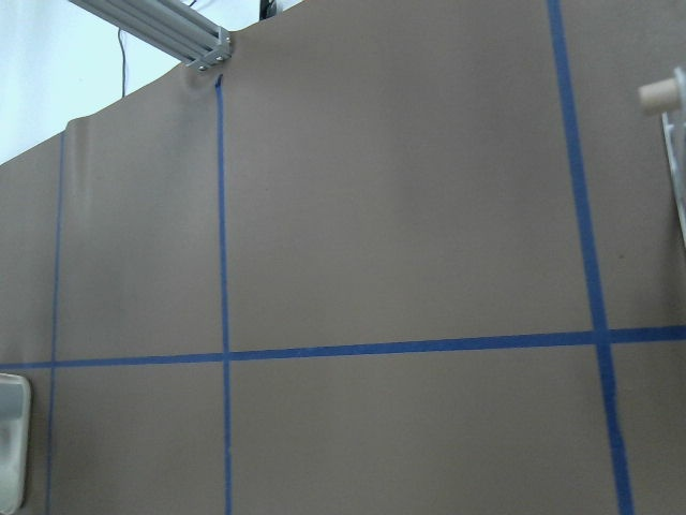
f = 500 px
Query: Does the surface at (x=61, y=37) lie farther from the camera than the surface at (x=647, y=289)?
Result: yes
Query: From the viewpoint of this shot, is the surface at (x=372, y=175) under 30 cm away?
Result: no
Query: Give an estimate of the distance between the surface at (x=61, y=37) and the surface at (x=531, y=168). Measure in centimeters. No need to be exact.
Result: 117
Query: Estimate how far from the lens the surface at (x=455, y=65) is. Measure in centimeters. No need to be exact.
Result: 45
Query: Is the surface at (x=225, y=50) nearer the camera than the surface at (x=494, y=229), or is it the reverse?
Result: surface at (x=494, y=229)
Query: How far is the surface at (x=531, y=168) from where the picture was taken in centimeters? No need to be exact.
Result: 40
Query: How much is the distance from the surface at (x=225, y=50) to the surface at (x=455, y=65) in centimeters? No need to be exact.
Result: 31
